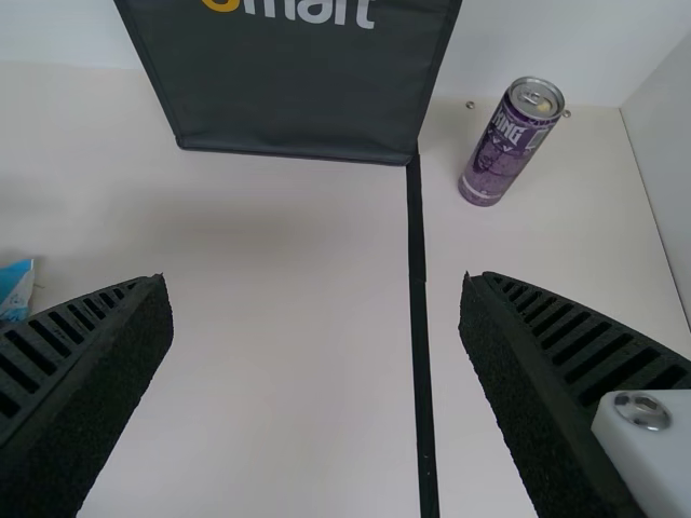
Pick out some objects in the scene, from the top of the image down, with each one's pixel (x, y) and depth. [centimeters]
- purple soda can: [529, 109]; 40.5 cm
- blue plastic packet: [16, 280]; 42.4 cm

